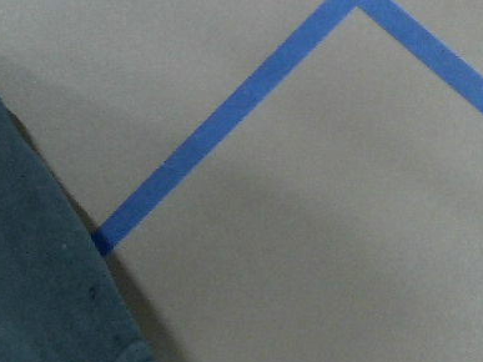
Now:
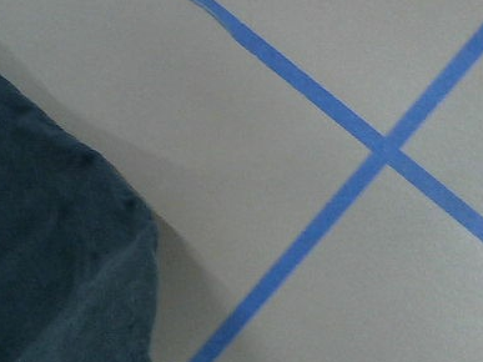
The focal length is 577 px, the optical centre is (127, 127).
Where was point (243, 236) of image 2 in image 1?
[150, 98]
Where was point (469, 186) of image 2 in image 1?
[472, 41]
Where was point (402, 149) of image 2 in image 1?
out of view
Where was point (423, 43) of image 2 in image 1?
out of view
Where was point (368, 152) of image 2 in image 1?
out of view
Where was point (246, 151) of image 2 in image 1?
out of view
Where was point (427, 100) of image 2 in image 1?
out of view
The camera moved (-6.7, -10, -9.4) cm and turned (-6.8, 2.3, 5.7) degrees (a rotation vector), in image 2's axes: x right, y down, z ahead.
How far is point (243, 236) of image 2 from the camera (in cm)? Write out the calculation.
Match in image 1: (150, 98)
Lens distortion: small
Without the rotation = (150, 98) rotated by (6.8, -2.3, -5.7) degrees = (121, 28)
Parallax in y = 28 − 236 = -208 px
Pixels from centre = 28 − 127 = -99 px
Depth = (focal length × move down − pixels from centre × move ahead) ÷ parallax = (577 × (-10) − (-99) × (-9.4)) ÷ (-208) = (-5770 − 930.6) ÷ (-208) = -6700.6 ÷ (-208) = 32.2 cm
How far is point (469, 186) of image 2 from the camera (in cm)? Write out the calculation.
Match in image 1: (472, 41)
Lens distortion: small
Without the rotation = (472, 41) rotated by (6.8, -2.3, -5.7) degrees = (437, -61)
Parallax in y = -61 − 186 = -247 px
Pixels from centre = -61 − 127 = -188 px
Depth = (focal length × move down − pixels from centre × move ahead) ÷ parallax = (577 × (-10) − (-188) × (-9.4)) ÷ (-247) = (-5770 − 1767.2) ÷ (-247) = -7537.2 ÷ (-247) = 30.5 cm
